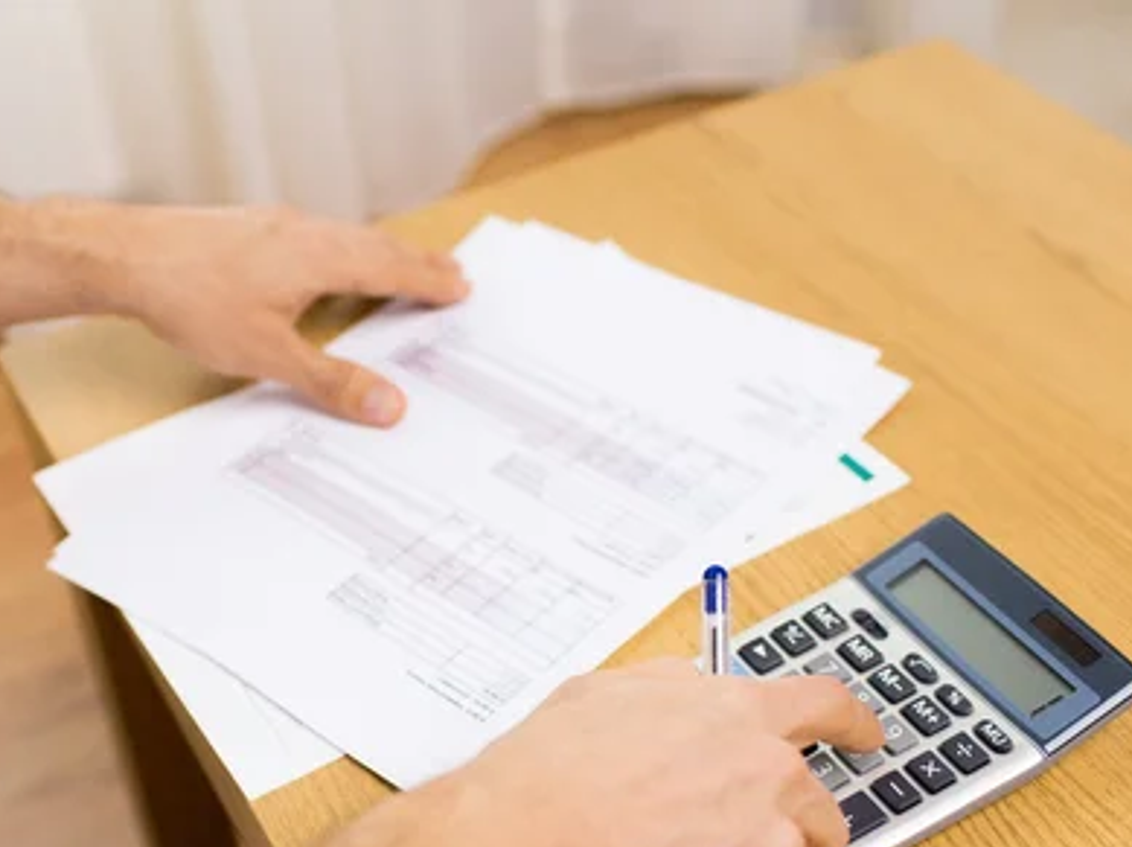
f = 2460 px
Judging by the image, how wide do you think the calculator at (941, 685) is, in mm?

90 millimeters.

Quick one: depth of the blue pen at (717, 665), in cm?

70.1 centimeters.

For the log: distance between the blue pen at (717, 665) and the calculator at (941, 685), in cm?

6.8 centimeters.

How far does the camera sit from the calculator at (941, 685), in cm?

71.3 centimeters.

